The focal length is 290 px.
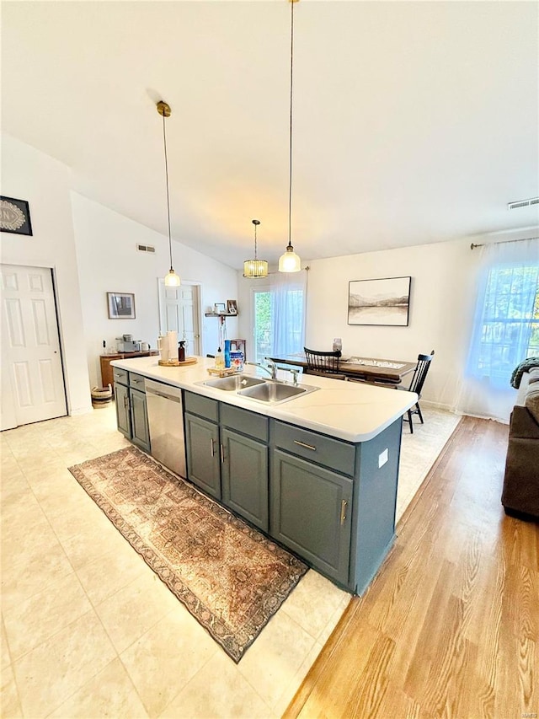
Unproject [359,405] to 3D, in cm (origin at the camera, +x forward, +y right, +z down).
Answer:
(165, 52, 26)

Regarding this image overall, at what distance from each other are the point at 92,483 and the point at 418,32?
3752 mm

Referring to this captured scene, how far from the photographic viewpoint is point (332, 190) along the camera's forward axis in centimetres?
318

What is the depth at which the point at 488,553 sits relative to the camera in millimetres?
1754

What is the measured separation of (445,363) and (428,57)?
352cm

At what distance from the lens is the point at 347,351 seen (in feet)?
16.9

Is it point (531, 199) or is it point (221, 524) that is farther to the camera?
point (531, 199)

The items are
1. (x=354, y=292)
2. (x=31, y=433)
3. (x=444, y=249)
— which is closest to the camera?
(x=31, y=433)

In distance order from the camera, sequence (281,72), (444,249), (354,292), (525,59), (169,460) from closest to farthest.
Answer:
(525,59)
(281,72)
(169,460)
(444,249)
(354,292)

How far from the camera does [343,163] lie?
2.74 metres

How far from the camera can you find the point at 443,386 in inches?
169

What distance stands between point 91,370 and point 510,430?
5368 millimetres

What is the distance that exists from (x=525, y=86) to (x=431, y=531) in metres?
2.89

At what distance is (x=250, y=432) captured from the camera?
1745mm

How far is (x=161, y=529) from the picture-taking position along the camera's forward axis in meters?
1.90

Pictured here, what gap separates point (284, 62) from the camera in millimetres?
1916

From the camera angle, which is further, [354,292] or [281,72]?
[354,292]

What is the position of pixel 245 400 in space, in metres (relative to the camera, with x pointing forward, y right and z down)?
(1.77, -0.15, 0.25)

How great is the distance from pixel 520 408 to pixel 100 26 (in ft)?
12.6

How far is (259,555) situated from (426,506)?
1.34 metres

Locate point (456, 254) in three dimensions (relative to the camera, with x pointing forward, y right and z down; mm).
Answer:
(3973, 2575, -1453)

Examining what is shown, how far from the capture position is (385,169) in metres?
2.72
